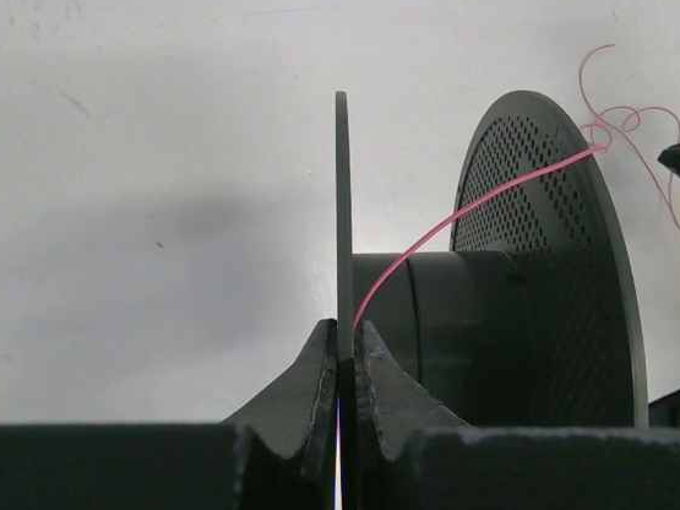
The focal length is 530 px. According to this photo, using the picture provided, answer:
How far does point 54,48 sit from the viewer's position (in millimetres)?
410

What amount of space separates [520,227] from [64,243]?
344mm

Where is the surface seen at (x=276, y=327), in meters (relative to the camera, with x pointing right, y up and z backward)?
(-0.052, -0.061, -0.439)

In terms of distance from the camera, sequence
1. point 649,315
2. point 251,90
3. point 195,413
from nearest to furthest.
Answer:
point 195,413, point 251,90, point 649,315

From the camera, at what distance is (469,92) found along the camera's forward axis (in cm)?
51.5

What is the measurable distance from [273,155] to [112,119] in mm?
127

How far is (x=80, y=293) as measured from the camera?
399 millimetres

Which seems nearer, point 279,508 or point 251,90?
point 279,508

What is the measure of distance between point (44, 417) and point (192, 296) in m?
0.135

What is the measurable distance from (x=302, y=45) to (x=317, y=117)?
6.4 centimetres

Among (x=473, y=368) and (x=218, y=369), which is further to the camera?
(x=218, y=369)

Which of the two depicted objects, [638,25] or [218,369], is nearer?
[218,369]

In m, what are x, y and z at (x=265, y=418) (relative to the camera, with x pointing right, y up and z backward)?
(-0.011, -0.024, -0.078)

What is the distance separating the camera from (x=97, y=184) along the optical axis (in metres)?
0.410

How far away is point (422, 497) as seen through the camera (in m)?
0.031

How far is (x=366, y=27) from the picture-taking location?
0.489 meters

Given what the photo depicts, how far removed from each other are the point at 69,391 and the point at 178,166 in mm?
188

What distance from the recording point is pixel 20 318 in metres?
0.386

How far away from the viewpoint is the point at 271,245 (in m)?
0.444

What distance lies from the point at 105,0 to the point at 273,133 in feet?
0.536

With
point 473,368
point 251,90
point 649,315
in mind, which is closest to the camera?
point 473,368

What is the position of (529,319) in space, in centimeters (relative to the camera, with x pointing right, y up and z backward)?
(6.2, -2.1, -17.0)

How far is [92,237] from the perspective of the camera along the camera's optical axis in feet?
1.328
